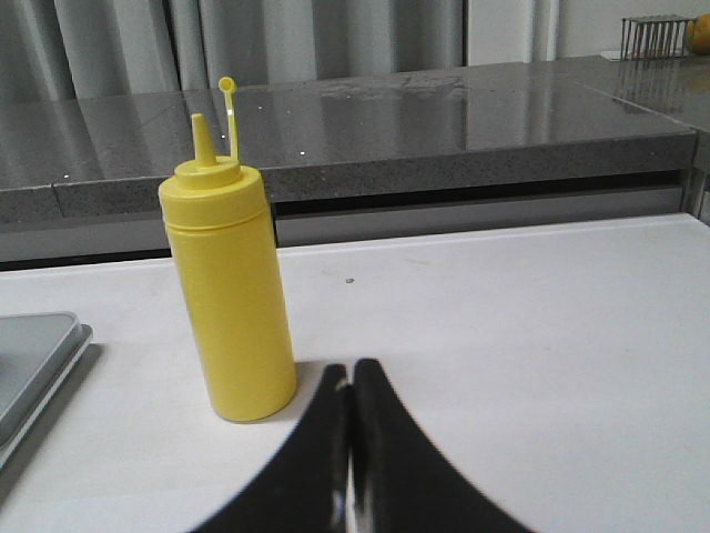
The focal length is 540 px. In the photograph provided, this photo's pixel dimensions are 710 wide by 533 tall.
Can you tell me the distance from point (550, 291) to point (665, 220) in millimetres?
207

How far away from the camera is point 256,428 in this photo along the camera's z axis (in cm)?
37.1

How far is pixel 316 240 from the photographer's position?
2.051 ft

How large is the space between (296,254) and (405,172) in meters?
0.149

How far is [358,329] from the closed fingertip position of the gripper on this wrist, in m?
0.351

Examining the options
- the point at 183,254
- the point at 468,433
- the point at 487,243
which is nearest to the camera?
the point at 183,254

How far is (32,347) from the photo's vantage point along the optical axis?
16.27 inches

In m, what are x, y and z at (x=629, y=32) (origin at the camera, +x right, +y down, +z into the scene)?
(0.527, -0.419, 1.046)

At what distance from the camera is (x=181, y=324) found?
0.496m

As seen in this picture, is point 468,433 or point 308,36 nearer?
point 468,433

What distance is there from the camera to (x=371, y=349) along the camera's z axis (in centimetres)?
43.8

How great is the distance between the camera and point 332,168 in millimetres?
575

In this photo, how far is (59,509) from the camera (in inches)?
12.63

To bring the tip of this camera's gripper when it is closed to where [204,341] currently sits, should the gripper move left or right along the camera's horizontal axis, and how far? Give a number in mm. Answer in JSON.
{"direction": "left", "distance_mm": 97}

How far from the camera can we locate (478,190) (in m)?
0.622

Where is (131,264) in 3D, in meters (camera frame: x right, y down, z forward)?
(-0.247, 0.013, 0.617)

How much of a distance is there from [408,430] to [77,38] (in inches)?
47.78

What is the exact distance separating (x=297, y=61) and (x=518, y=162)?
0.689 m

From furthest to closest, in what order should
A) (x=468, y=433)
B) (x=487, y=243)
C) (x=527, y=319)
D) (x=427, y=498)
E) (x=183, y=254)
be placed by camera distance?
(x=487, y=243)
(x=527, y=319)
(x=468, y=433)
(x=183, y=254)
(x=427, y=498)

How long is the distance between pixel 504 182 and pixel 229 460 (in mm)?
394

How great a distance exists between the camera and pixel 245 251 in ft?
1.063

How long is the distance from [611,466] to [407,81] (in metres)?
0.813

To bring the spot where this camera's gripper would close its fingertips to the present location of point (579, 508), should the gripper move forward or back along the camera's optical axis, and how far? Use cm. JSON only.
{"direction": "forward", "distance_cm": 17.7}

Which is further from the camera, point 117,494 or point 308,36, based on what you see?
point 308,36

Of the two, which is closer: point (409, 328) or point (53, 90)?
point (409, 328)

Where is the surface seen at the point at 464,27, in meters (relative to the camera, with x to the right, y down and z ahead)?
(0.223, -0.447, 1.088)

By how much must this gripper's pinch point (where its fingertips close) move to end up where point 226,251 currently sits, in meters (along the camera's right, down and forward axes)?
(-0.076, -0.033, 0.202)
